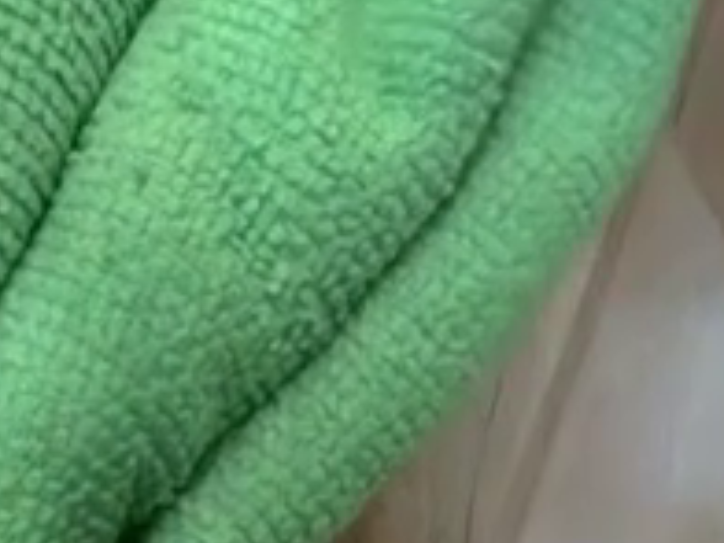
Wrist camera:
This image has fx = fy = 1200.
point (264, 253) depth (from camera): 100 millimetres
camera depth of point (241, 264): 99 millimetres
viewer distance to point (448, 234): 114 millimetres
